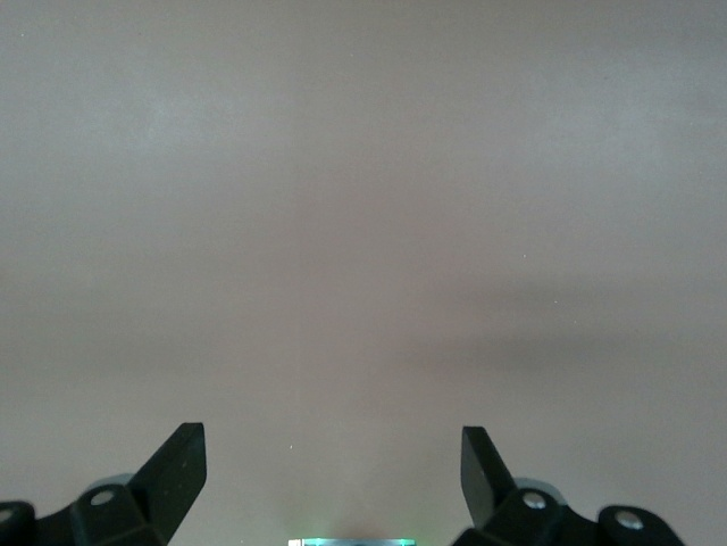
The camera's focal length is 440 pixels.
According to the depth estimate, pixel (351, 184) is 56.5 centimetres from the camera.
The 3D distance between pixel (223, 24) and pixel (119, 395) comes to 51.1 centimetres.
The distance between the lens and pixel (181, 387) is 61.5 centimetres.
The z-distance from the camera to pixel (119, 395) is 61.6 centimetres.
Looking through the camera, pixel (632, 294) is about 60.1 centimetres away.
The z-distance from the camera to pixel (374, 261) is 58.5 centimetres.
